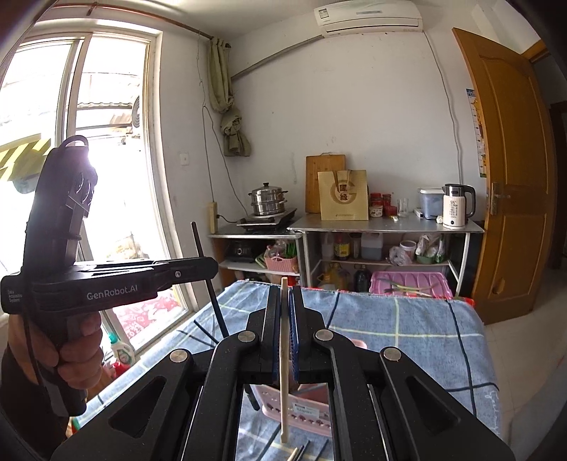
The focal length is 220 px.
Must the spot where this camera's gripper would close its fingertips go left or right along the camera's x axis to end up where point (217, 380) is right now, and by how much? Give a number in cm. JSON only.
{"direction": "left", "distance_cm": 2.1}

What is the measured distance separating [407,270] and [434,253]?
24.1 centimetres

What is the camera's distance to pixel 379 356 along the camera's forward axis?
65mm

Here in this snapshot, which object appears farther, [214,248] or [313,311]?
[214,248]

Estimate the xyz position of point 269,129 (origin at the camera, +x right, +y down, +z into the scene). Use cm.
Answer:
(-10.2, -89.2, 163.3)

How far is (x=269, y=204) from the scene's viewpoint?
148.8 centimetres

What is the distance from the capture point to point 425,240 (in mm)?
1246

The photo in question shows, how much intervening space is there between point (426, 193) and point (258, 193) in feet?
3.651

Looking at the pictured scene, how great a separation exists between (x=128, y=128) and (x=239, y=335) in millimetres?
3543

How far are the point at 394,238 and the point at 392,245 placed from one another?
5.7 cm

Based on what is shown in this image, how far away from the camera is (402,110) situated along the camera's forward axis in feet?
3.863

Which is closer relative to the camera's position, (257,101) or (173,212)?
(173,212)

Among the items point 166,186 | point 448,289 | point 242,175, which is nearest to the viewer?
point 448,289

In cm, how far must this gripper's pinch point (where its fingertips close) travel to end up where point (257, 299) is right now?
54.1

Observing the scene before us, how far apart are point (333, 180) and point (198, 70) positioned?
137.9cm

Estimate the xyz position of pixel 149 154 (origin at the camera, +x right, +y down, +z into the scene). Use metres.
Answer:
(-0.868, -0.550, 1.167)

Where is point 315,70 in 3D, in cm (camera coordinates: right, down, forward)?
(26.0, -130.6, 132.2)

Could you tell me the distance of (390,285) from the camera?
1.224 meters

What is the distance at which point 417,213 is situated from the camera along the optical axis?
1250 mm

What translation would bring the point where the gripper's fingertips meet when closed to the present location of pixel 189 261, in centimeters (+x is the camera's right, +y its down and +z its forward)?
(-7.2, -1.8, 2.8)

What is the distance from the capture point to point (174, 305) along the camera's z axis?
179.7 centimetres

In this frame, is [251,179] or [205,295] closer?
[205,295]

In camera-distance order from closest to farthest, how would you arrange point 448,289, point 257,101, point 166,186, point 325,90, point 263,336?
1. point 263,336
2. point 448,289
3. point 166,186
4. point 325,90
5. point 257,101

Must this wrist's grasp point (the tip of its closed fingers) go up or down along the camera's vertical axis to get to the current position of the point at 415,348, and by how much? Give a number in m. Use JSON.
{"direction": "down", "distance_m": 0.195}

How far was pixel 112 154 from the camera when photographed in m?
2.385

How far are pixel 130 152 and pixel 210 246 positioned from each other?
2.448 m

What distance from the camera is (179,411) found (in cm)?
4.7
